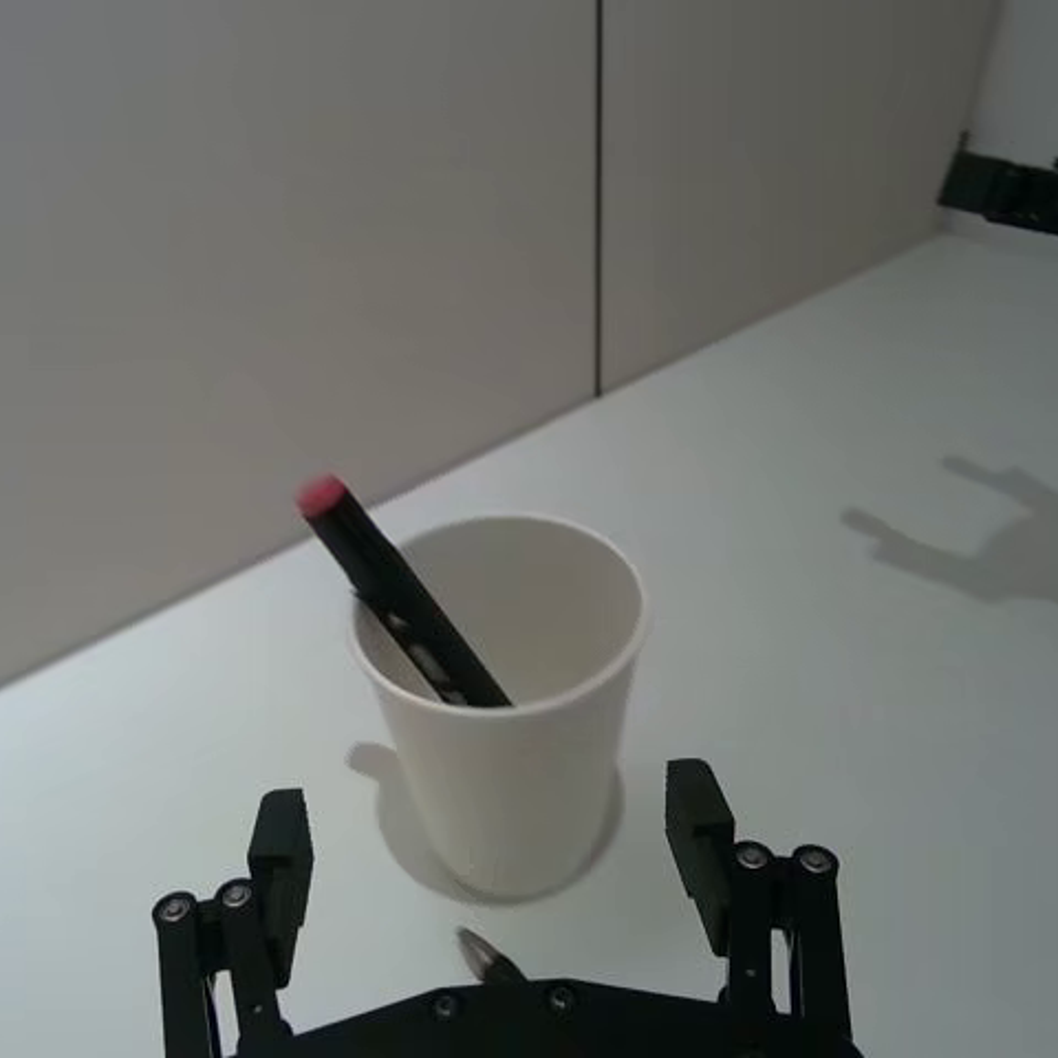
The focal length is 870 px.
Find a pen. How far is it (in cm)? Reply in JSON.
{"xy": [378, 571], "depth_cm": 25.6}
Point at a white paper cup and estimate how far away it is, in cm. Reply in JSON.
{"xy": [510, 783], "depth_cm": 24.7}
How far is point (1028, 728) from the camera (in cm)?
33.8
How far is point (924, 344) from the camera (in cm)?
61.2
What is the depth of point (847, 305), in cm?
66.5
